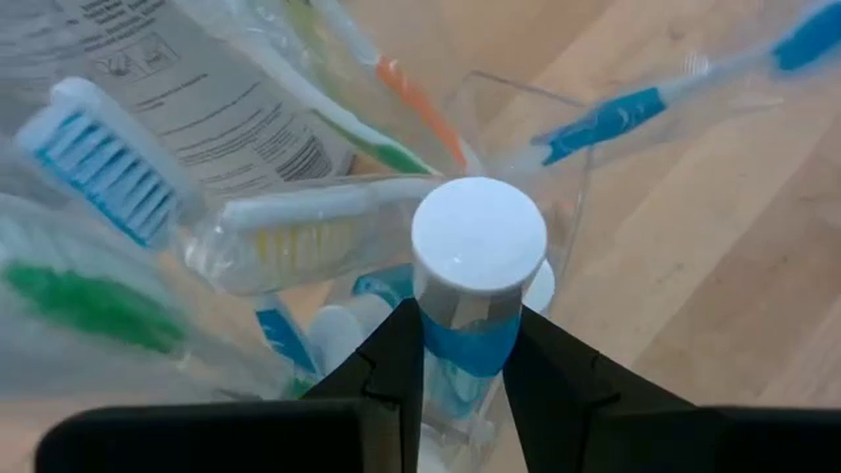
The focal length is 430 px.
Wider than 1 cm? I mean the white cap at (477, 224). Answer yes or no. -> yes
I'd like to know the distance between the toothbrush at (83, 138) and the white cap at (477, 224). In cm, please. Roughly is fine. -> 7 cm
